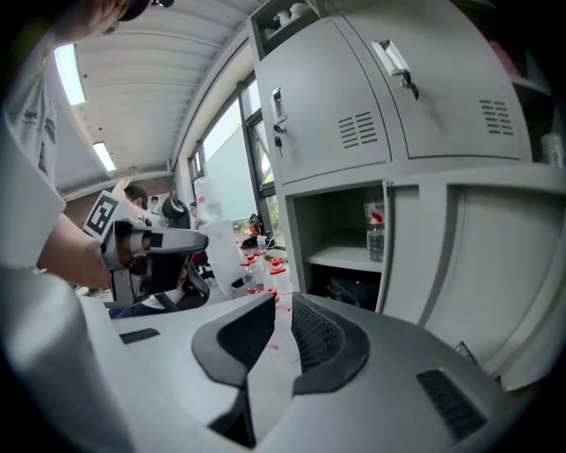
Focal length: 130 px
> Quick one: the surface at (277, 248) or the surface at (279, 172), which is farther out from the camera?
The surface at (277, 248) is more distant.
> Which is closer to the camera if you compare the surface at (268, 113) and the surface at (195, 242)?
The surface at (195, 242), by the look of it.
> Checking: how far is the bottle at (375, 231) from my camera right now? Roughly is fine.
30 cm, roughly.
